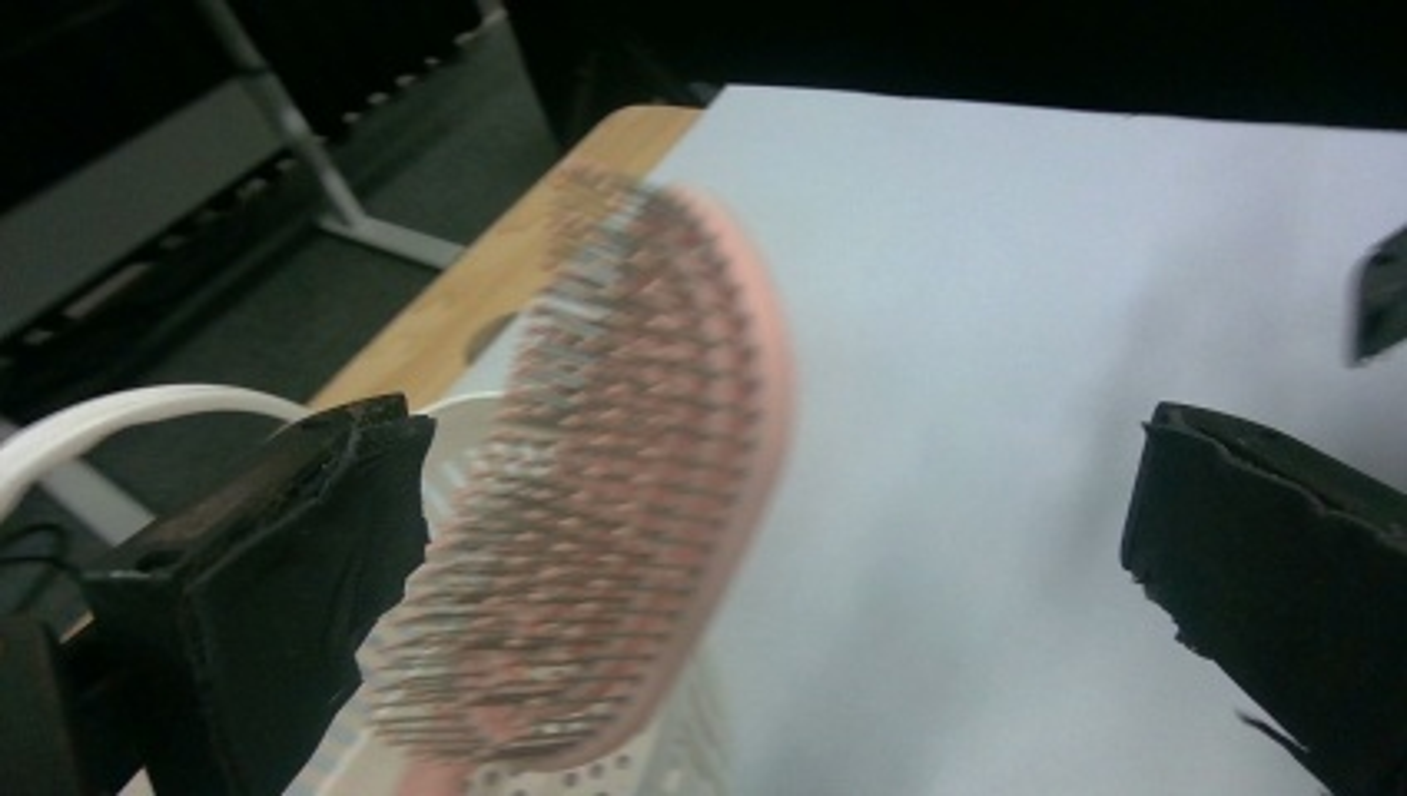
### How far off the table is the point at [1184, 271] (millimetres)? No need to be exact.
Relative to the table, the height of the point at [1184, 271] is 0 millimetres.

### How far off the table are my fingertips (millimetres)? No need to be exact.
To bring its tips level with the table, the hand must descend 147 millimetres.

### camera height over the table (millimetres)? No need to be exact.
The lens's height over the table is 237 millimetres.

